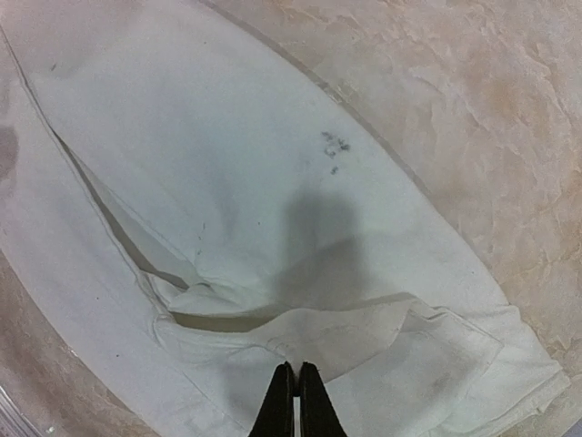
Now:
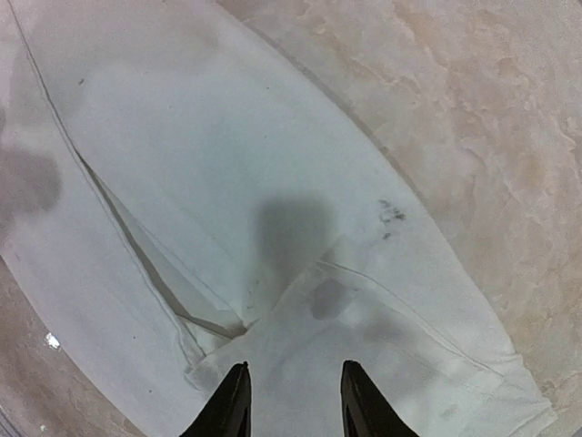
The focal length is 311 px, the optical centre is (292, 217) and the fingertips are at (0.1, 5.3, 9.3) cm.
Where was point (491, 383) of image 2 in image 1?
[486, 344]
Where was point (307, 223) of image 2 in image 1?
[248, 161]
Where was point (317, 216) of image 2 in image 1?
[257, 154]
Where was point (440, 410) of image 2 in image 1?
[430, 377]
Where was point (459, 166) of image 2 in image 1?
[411, 95]
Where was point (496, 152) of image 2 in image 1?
[453, 79]
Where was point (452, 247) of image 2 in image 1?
[414, 180]
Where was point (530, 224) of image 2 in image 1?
[507, 155]
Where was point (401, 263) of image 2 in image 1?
[354, 198]
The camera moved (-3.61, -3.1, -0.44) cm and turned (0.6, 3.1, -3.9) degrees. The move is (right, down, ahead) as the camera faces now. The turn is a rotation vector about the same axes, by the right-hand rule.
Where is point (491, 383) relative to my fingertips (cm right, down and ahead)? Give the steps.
Match in image 1: (486, 344)
Lens distortion: too large to triangulate
Depth: about 17.4 cm
Right of the camera: about 14.7 cm
Down from the camera: about 12.3 cm
From the fingertips = (right, down, depth) - fingertips = (14.7, 12.3, 17.4) - (0.1, 5.3, 9.3) = (14.6, 7.0, 8.1) cm
Would closing now pinch that exact spot? no
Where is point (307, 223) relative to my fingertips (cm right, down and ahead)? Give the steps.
Match in image 1: (248, 161)
Lens distortion: small
With the camera's turn undone = (248, 161) rotated by (-0.6, -3.1, 3.9) degrees = (235, 160)
Parallax in x = 235 - 307 = -72 px
Pixels from centre = 235 - 292 = -57 px
Depth = (focal length * move right - pixels from centre * move ahead) / parallax = (311 * (-3.61) - (-57) * (-0.44)) / (-72) = (-1122.71 - 25.08) / (-72) = -1147.79 / (-72) = 15.9 cm
Right of the camera = (x - centre x) * depth / focal length = (307 - 292) * 15.9 / 311 = 0.8 cm
Down from the camera = (y - centre y) * depth / focal length = (223 - 217) * 15.9 / 311 = 0.3 cm
From the fingertips = (right, down, depth) - fingertips = (0.8, 0.3, 15.9) - (0.1, 5.3, 9.3) = (0.7, -5.0, 6.6) cm
Would closing now pinch that exact spot? no
